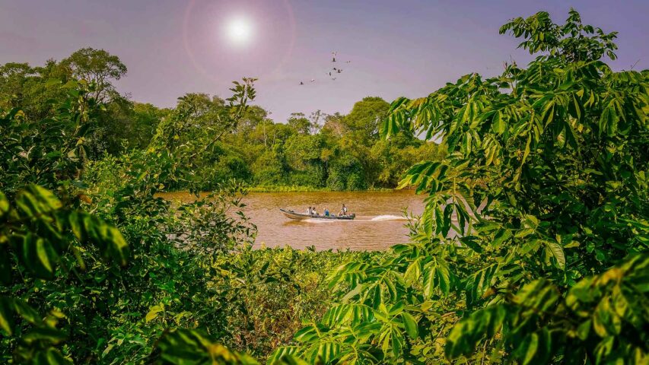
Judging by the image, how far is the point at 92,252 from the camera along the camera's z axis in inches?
92.5

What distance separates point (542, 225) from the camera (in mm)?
2018

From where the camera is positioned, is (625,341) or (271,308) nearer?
(625,341)

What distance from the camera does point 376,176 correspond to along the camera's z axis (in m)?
50.0

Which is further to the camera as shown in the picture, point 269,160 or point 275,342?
point 269,160

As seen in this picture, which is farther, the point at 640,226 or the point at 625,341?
the point at 640,226

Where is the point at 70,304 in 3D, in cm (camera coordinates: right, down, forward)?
(-131, 63, 196)

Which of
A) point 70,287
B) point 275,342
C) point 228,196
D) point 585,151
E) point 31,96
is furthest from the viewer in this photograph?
point 31,96

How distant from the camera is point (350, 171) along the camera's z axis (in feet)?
158

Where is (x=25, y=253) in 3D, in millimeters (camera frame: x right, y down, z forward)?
(-482, 115, 611)

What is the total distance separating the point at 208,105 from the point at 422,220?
57.8 m

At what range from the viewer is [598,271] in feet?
7.13

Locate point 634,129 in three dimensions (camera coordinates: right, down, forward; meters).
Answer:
(1.95, -0.33, 2.39)

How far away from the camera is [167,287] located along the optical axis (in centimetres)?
267

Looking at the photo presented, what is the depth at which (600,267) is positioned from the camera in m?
2.16

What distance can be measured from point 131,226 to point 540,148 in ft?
9.52

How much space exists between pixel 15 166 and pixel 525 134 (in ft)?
9.81

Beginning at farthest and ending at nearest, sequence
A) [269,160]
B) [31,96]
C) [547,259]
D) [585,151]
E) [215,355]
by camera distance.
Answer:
1. [269,160]
2. [31,96]
3. [585,151]
4. [547,259]
5. [215,355]

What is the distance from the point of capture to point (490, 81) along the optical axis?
258cm

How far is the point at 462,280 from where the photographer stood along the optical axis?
7.53 ft

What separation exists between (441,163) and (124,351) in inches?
84.3

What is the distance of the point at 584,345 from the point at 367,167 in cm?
4992

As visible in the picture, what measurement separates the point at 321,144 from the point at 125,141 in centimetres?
4538
